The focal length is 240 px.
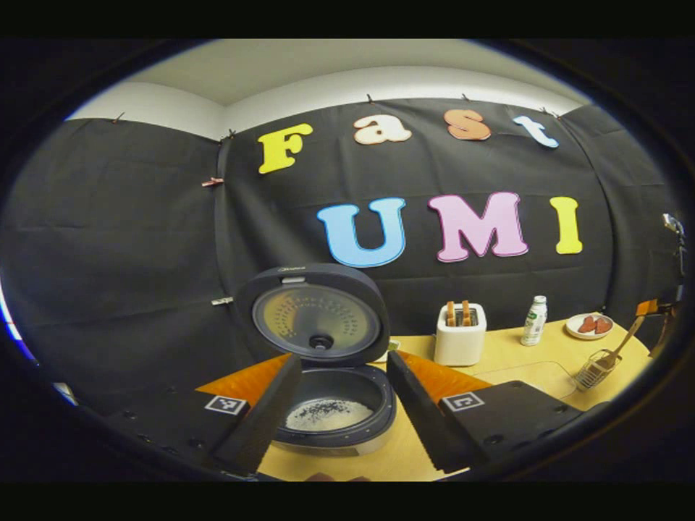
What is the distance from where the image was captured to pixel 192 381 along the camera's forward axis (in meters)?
0.746

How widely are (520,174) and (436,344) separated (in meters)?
0.725

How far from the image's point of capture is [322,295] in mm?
336

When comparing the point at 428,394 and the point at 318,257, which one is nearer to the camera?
the point at 428,394

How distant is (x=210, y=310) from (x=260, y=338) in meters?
0.745

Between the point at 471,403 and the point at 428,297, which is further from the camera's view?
the point at 428,297

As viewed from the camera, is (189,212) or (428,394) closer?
(428,394)

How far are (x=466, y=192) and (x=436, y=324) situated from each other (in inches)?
22.56

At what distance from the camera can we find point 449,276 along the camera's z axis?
79.0cm

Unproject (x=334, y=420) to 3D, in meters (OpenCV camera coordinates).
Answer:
(-0.021, 0.345, 0.338)

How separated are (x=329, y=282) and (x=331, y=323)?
0.384ft

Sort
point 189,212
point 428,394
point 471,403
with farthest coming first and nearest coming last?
point 189,212
point 428,394
point 471,403

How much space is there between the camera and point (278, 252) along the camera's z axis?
3.133ft

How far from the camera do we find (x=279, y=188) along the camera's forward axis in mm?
931

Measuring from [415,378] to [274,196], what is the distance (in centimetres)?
98.9

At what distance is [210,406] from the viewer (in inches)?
2.39

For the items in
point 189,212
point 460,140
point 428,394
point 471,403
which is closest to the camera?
point 471,403

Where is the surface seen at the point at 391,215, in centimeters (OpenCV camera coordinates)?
(16.3, -18.7, 83.0)

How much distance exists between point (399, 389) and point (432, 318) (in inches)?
31.11

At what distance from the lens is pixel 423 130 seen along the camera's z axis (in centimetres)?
72.3

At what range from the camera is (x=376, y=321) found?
0.346 metres

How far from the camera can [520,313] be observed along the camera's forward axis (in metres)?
0.691

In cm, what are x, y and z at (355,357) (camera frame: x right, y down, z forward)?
(1.6, 20.2, 39.2)
